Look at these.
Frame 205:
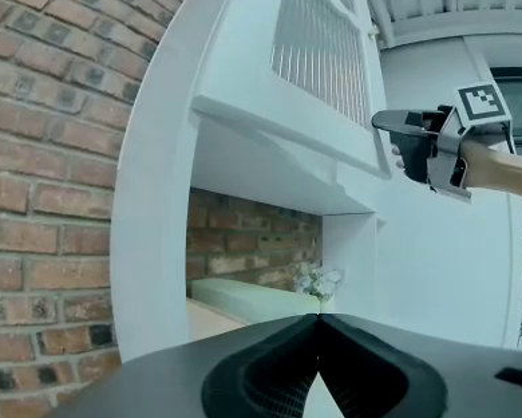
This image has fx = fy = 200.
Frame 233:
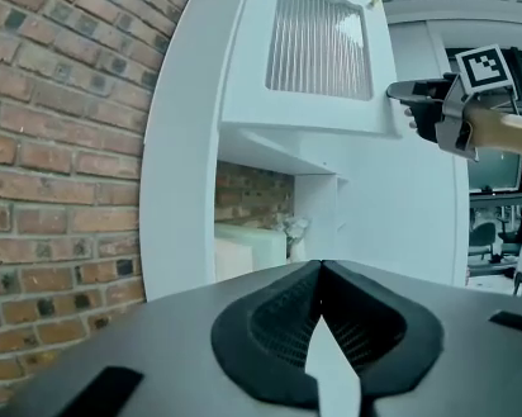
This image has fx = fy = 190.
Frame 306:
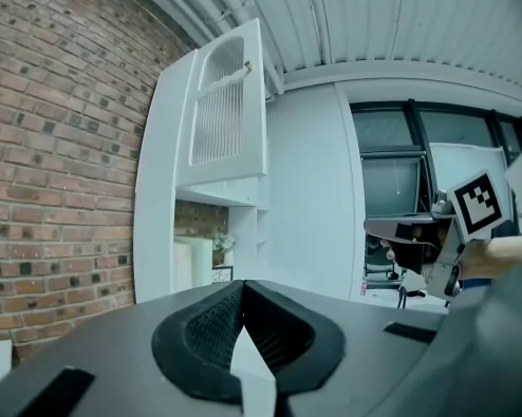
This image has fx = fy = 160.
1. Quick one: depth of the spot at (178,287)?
Somewhere near 438 millimeters.
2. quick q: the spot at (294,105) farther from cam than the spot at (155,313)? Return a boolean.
True
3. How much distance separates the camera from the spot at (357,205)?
The depth is 1390 millimeters.
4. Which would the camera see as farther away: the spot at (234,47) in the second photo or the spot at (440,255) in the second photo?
The spot at (440,255) in the second photo, by depth.
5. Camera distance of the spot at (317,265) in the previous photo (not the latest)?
The depth is 106 millimeters.
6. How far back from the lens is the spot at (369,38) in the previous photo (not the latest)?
Estimated at 219 millimeters.
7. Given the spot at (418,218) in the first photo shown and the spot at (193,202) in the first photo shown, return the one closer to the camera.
The spot at (193,202) in the first photo shown, by the look of it.
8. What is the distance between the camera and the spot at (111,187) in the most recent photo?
Roughly 470 millimeters from the viewpoint.
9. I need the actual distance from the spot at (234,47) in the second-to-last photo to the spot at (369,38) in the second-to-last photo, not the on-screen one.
Somewhere around 244 millimeters.
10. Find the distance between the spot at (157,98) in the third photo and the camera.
537 millimeters.
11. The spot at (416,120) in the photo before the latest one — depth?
Estimated at 220 millimeters.
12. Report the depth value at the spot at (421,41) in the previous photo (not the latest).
It's roughly 816 millimeters from the lens.
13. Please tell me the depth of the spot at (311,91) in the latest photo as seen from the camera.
Approximately 1594 millimeters.
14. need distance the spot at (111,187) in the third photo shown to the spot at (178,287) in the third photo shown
471 millimeters
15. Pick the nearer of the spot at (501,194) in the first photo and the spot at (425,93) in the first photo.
The spot at (501,194) in the first photo, by the look of it.
